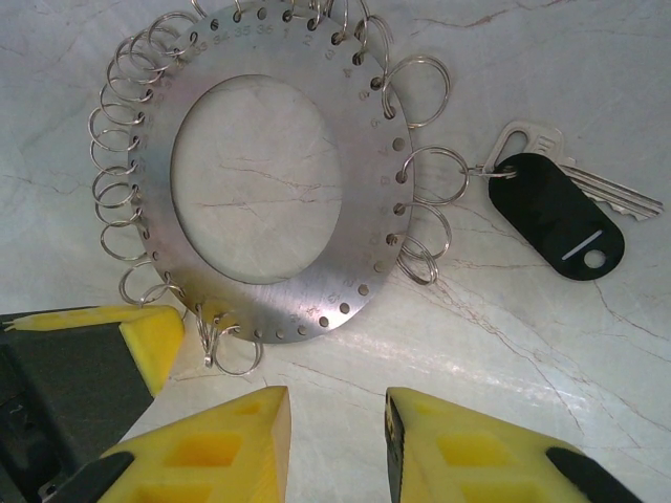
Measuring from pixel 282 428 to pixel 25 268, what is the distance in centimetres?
24.1

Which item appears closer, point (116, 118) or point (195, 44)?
point (195, 44)

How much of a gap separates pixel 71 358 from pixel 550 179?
0.570 feet

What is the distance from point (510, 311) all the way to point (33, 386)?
16.6 centimetres

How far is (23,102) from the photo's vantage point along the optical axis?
22.4 centimetres

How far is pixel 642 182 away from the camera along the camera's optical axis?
4.91 inches

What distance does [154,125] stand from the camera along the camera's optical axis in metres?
0.192

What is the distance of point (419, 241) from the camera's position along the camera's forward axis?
15.4cm

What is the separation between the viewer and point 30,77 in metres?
0.219

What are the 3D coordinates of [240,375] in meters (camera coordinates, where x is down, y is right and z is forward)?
(0.058, -0.043, 0.195)

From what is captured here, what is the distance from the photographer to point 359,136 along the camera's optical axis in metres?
0.156

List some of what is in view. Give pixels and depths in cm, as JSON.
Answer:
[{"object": "black-headed key", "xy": [556, 215], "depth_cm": 13.2}]

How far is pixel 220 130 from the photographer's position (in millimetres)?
179

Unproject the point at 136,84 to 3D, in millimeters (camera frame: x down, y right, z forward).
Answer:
(-80, -91, 193)

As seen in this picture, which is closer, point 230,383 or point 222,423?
point 222,423

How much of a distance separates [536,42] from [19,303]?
304 millimetres

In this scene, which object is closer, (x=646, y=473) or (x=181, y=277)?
(x=646, y=473)

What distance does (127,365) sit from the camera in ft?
0.519
